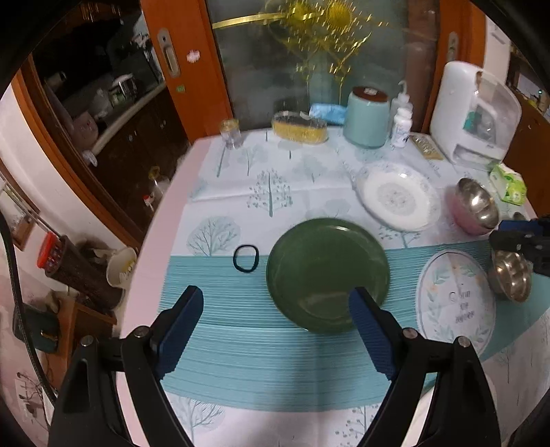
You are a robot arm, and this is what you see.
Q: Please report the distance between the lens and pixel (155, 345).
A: 6.3 cm
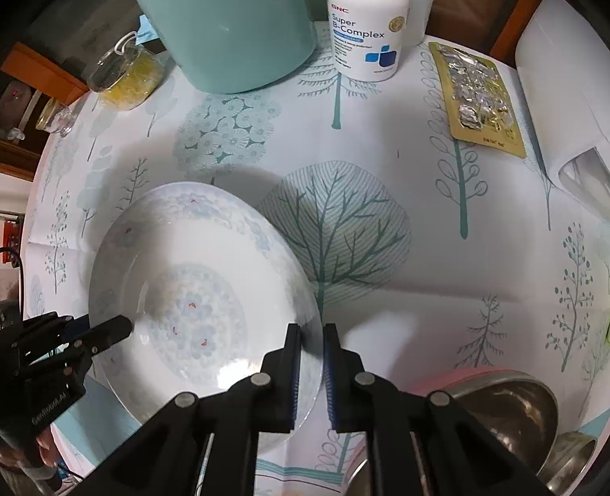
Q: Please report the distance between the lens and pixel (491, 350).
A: 11.8 cm
